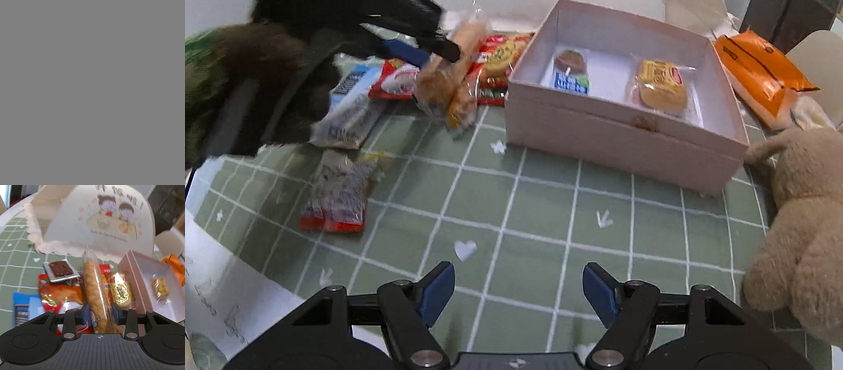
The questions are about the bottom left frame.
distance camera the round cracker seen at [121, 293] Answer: Approximately 0.199 m
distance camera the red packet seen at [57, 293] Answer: Approximately 0.174 m
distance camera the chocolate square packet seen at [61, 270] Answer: Approximately 0.210 m
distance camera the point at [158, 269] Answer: Approximately 0.311 m
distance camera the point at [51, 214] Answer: Approximately 0.363 m
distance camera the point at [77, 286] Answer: Approximately 0.205 m
